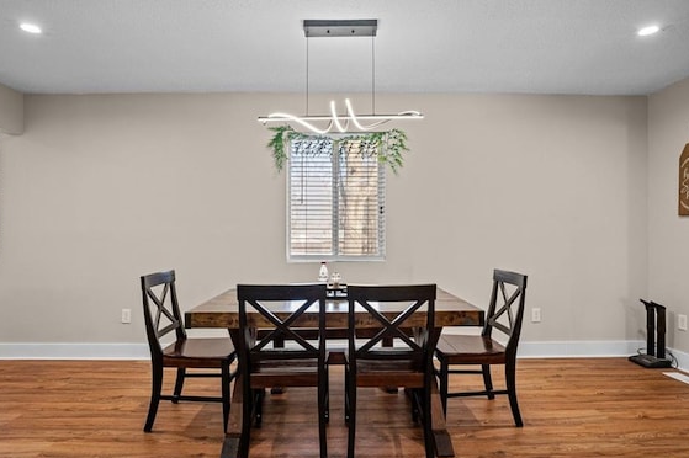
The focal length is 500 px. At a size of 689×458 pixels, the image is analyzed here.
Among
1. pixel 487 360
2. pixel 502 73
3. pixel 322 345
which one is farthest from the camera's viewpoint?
pixel 502 73

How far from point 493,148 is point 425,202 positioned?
0.80 meters

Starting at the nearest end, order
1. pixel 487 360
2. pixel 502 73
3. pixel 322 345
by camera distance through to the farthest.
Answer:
pixel 322 345
pixel 487 360
pixel 502 73

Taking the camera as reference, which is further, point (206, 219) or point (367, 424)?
point (206, 219)

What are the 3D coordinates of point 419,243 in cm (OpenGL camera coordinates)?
(69, -13, -466)

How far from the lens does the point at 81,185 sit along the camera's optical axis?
15.0 feet

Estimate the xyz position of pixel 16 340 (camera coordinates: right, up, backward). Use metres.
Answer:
(-3.01, -1.02, -4.53)

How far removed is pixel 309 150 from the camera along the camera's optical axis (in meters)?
4.51

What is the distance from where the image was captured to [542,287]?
15.5 feet

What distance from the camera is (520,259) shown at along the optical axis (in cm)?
470

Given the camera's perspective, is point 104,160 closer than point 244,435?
No

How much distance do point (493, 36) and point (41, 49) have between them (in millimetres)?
3105

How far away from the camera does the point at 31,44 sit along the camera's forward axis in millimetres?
3396

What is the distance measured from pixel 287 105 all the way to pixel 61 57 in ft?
6.06

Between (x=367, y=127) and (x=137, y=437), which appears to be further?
(x=367, y=127)

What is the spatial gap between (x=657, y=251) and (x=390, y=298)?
11.4ft

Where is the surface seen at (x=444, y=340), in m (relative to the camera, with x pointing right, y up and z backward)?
(0.64, -0.71, -3.23)

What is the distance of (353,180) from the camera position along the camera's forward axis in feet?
15.4

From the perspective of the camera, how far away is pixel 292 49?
352 cm

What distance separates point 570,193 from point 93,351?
4.62 m

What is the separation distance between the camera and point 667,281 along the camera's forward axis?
4.52 m

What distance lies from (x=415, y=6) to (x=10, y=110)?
3.66m

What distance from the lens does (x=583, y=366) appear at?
14.3ft
